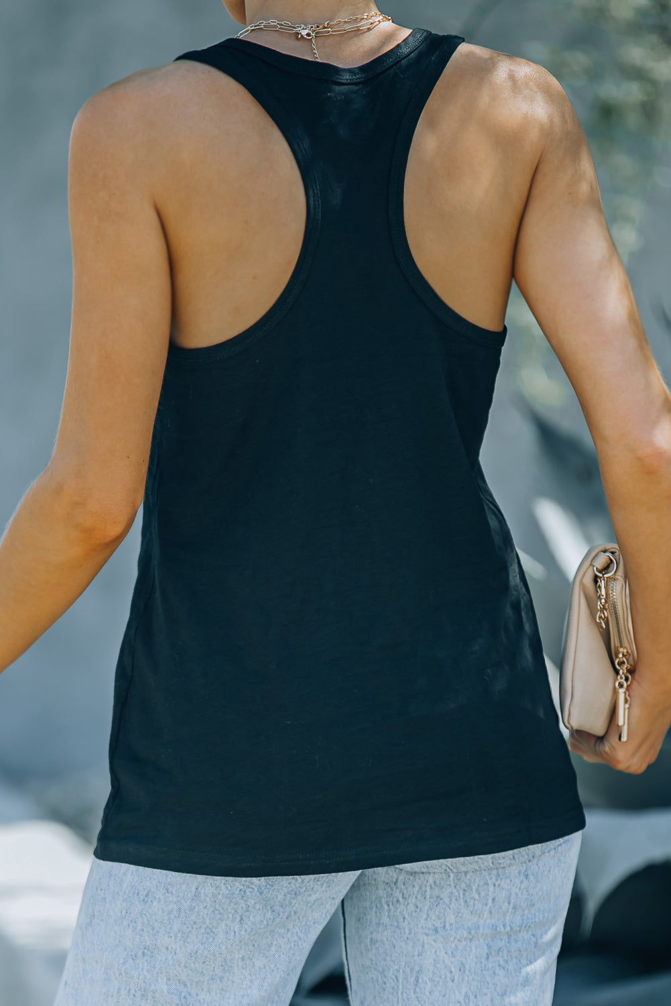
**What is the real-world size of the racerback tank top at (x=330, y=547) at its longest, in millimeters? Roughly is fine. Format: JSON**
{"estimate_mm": 593}

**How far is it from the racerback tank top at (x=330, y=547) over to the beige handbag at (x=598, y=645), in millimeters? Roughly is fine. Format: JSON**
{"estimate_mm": 318}

